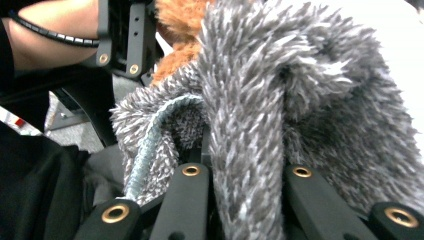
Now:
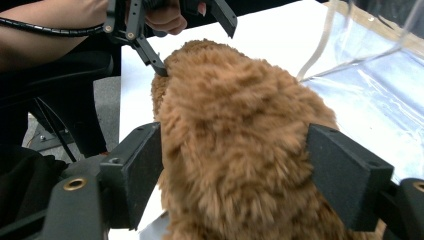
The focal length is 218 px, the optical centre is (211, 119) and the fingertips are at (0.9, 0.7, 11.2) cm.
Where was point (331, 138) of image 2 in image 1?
[362, 208]
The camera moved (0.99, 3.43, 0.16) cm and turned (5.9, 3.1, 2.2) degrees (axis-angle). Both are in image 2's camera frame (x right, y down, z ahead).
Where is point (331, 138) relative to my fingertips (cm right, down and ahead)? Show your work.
Same point in image 1: (362, 208)
Lens distortion: small
Corrected for the turn = (362, 208) rotated by (-5.9, -3.1, -2.2) degrees = (355, 226)
Parallax in y = 226 − 138 = 88 px
Pixels from centre = 226 − 119 = 107 px
Depth = (focal length × move down − pixels from centre × move ahead) ÷ parallax = (218 × 3.43 − 107 × 0.16) ÷ 88 = (747.74 − 17.12) ÷ 88 = 730.62 ÷ 88 = 8.3 cm
Right of the camera = (x − centre x) × depth ÷ focal length = (331 − 211) × 8.3 ÷ 218 = 4.6 cm
Down from the camera = (y − centre y) × depth ÷ focal length = (138 − 119) × 8.3 ÷ 218 = 0.7 cm
Offset = (right, down, depth) − fingertips = (4.6, 0.7, 8.3) − (0.9, 0.7, 11.2) = (3.7, 0.0, -2.9) cm
Would closing now pinch that exact spot? maybe
